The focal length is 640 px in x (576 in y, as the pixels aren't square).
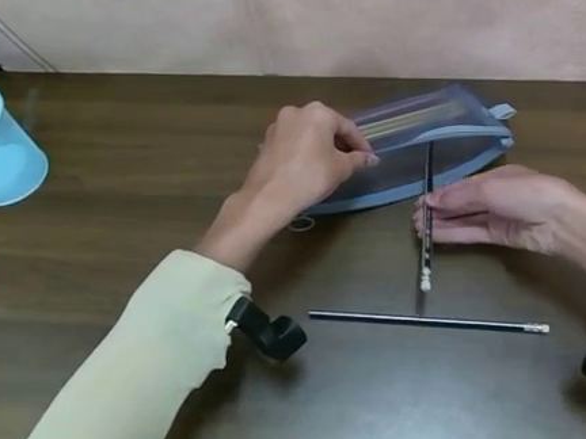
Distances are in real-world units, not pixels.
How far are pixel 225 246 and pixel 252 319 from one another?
5.6cm

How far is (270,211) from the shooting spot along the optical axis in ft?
1.443

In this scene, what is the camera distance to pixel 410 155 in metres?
0.591

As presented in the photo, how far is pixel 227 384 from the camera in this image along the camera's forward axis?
50.6cm

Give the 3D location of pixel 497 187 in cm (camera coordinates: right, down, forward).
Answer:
(15.2, -2.7, 46.8)

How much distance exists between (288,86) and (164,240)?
235 millimetres

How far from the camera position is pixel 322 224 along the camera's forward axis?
1.933 feet

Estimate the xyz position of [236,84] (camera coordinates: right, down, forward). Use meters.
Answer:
(-0.061, -0.165, 0.707)

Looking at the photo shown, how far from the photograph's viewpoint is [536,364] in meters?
0.483

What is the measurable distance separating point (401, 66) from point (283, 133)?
23.6cm

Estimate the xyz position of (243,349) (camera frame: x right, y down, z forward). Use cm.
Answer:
(-3.9, 11.5, 52.5)

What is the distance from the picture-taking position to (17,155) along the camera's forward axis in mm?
646

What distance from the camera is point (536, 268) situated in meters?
0.525

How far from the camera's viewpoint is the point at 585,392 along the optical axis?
1.533ft

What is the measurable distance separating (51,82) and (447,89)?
0.435 m

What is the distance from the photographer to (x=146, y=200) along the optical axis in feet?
2.070

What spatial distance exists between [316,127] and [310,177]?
0.149 feet

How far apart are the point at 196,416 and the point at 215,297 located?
0.466 ft
